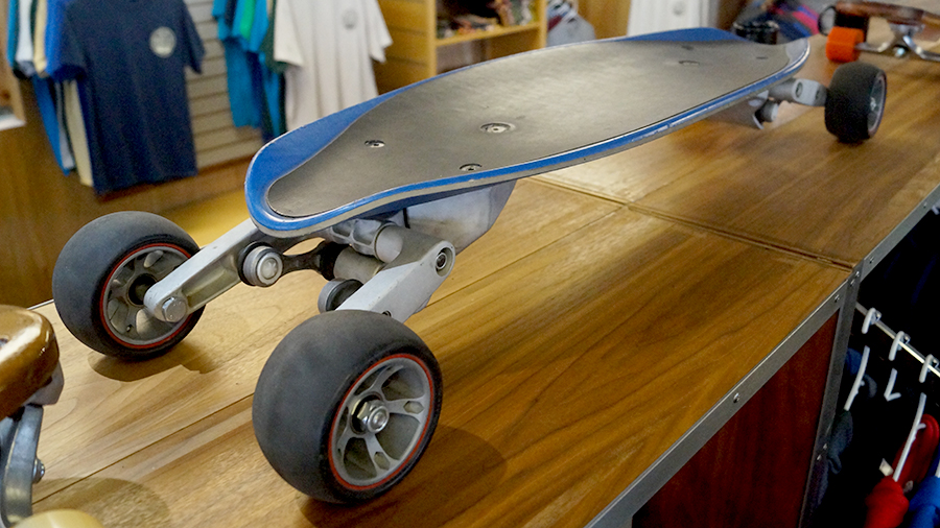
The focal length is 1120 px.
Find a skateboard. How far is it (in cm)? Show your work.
Location: (409, 223)
Endpoints: (115, 355), (804, 42)
Apparent span = √((804 − 115)² + (355 − 42)²) = 757 px
True span ≈ 57.8 cm
Distance from the camera = focal length × true span / apparent span = 1120 × 57.8 / 757 = 85.5 cm
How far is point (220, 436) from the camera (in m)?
0.806
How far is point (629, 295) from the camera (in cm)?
96.1
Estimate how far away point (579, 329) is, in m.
0.916
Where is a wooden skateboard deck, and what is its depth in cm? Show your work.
Location: (504, 125)
Endpoints: (245, 188), (805, 42)
Apparent span = √((805 − 245)² + (188 − 42)²) = 579 px
True span ≈ 49.8 cm
Distance from the camera = focal length × true span / apparent span = 1120 × 49.8 / 579 = 96.3 cm
